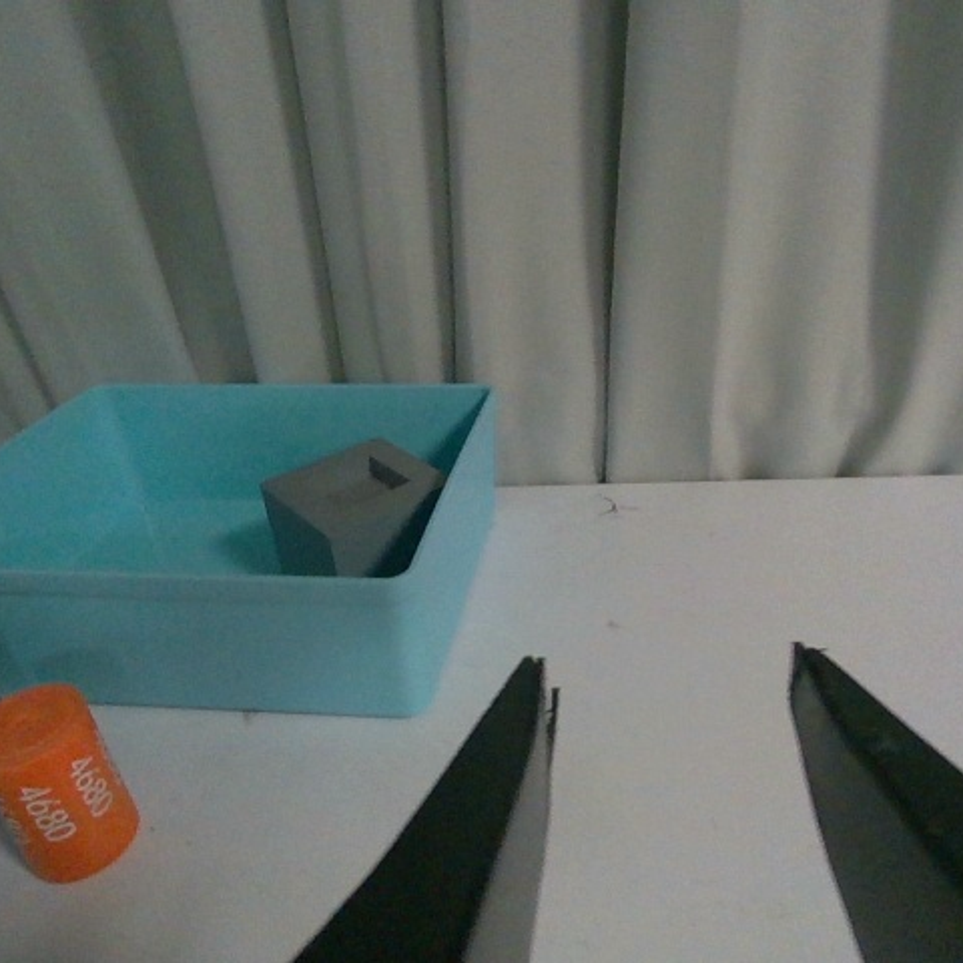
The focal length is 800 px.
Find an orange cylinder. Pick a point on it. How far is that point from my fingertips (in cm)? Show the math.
Where the fingertips would meet: at (633, 670), depth ≈ 10.0 cm
Orange cylinder: at (33, 751), depth ≈ 32.9 cm
Ahead = object depth - fingertip depth = 32.9 - 10.0 = 22.9 cm
Right of the fingertips ≈ -23.1 cm
Down from the fingertips ≈ 8.6 cm
Straight-line distance = √(ahead² + right² + down²) = √(22.9² + (-23.1)² + 8.6²) = 33.6 cm
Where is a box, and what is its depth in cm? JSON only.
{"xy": [103, 552], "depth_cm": 58.9}
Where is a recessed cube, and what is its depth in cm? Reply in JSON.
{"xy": [350, 512], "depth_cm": 47.9}
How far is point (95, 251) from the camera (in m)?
0.551
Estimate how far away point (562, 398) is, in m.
0.613
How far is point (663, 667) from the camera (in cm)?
47.9
